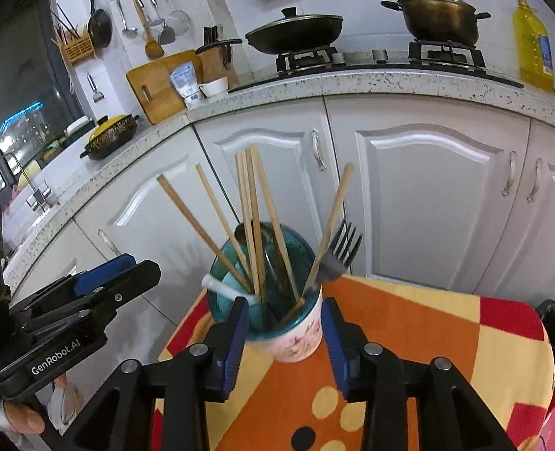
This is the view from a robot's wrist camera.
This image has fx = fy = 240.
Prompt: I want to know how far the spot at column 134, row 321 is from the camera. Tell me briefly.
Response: 609 mm.

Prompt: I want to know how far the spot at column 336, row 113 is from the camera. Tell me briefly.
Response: 460 mm.

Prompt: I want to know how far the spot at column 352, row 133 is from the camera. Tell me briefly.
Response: 475 mm.

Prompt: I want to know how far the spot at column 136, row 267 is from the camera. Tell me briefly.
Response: 133 mm.

